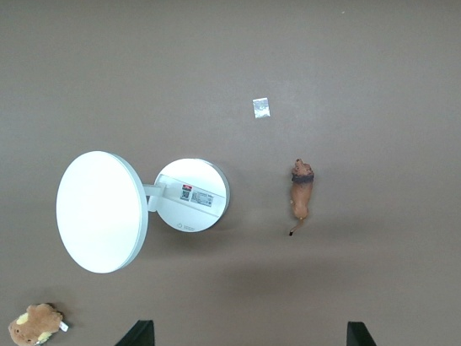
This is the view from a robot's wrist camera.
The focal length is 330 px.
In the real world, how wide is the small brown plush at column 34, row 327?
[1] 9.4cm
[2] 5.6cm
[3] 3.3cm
2
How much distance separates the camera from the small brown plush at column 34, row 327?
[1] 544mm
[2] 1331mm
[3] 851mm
1
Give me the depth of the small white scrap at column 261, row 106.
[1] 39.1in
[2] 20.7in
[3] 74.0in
2
